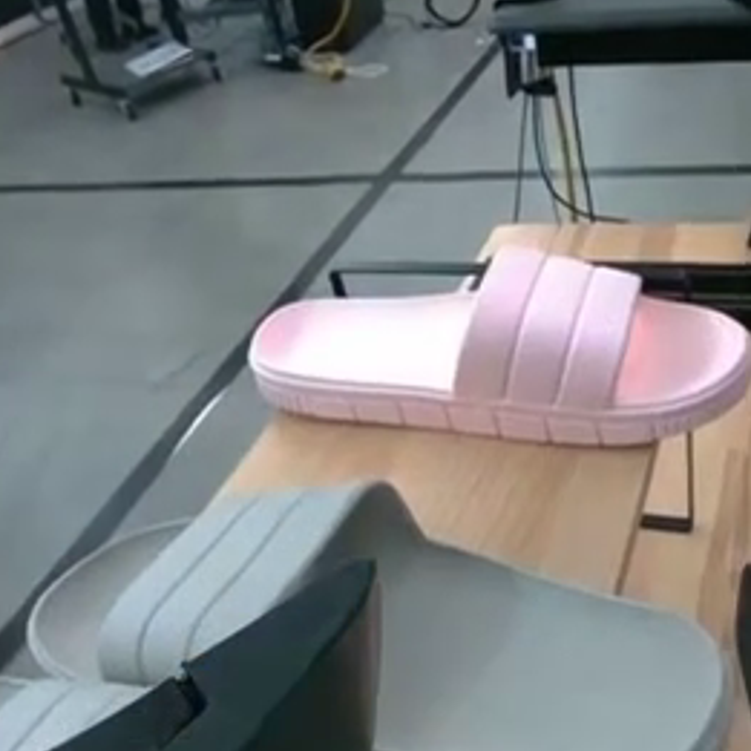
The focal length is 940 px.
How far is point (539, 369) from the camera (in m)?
0.407
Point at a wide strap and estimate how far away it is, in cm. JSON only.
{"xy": [228, 568], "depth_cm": 31.8}
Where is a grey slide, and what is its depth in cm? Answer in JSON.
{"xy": [556, 686], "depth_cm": 29.8}
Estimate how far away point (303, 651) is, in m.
0.080
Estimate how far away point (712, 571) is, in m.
0.552
